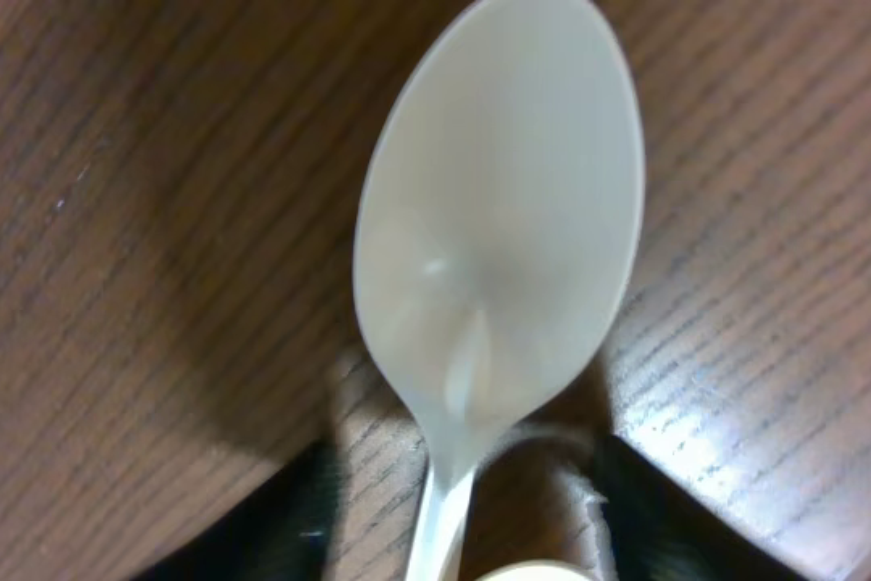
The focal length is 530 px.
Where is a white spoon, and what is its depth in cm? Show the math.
Pixel: (502, 202)
Endpoints: (355, 290), (623, 290)
Apparent size = 623 - 355 = 268 px
Real size ~ 4.1 cm
Depth = focal length * real size / apparent size = 530 * 4.1 / 268 = 8.1 cm
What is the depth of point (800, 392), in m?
0.090
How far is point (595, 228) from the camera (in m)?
0.077
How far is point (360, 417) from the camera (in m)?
0.093
